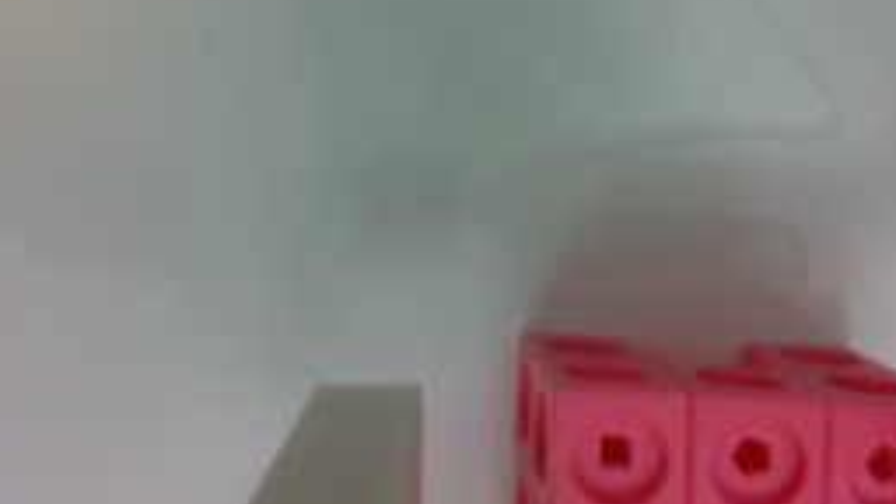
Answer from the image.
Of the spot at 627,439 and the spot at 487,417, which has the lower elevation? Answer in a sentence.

The one that's lower is the spot at 487,417.

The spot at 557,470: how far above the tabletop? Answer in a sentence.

The spot at 557,470 is 39 mm above the tabletop.

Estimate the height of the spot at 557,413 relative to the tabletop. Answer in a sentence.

Measured up from the tabletop, the spot at 557,413 is at 38 mm.

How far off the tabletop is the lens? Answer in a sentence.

The lens's height over the tabletop is 189 mm.

